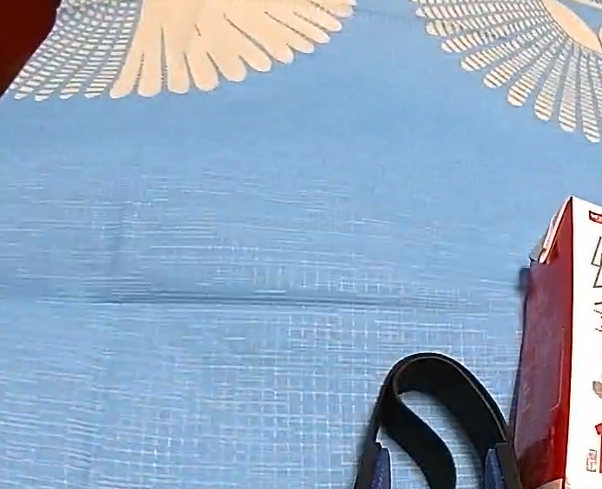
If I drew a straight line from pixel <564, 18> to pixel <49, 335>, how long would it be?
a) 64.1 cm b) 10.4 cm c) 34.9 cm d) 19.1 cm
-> c)
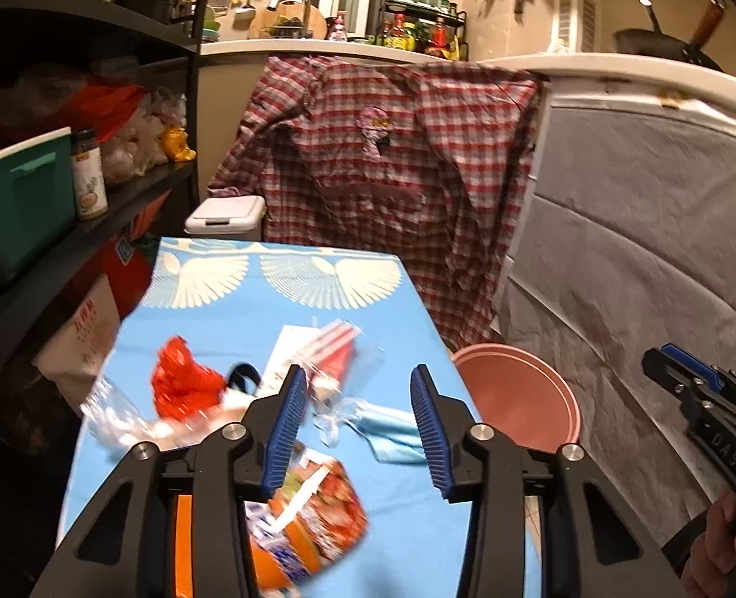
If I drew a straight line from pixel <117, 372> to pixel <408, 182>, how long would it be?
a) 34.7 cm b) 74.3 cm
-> b)
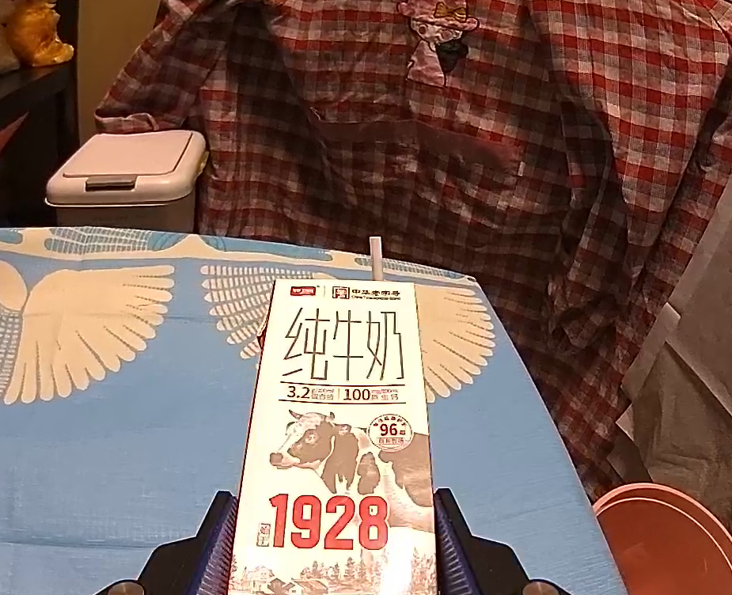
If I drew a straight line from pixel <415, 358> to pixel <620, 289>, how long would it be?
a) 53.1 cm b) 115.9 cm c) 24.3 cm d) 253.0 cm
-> a)
